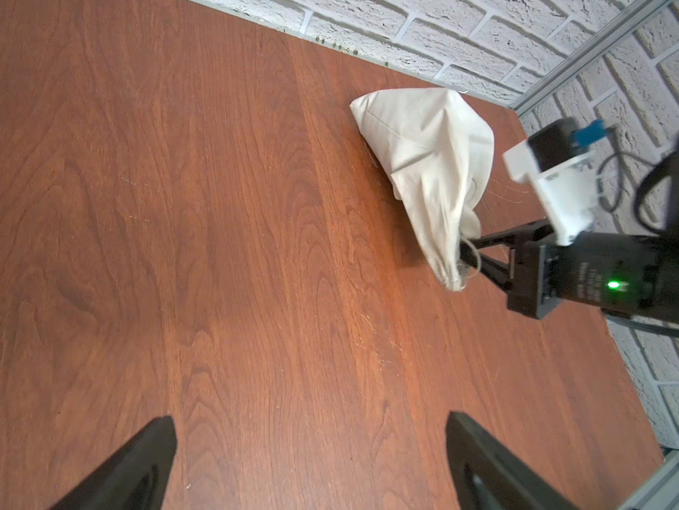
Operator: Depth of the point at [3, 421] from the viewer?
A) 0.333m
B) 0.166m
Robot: B
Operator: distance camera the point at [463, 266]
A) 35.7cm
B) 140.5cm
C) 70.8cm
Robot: A
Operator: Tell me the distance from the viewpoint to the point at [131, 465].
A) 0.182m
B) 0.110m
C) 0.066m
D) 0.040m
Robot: C
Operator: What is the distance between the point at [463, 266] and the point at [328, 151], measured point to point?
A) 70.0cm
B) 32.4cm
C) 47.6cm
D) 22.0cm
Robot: D
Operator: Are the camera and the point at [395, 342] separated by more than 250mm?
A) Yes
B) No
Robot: A
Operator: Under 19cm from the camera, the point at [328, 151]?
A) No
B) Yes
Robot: A
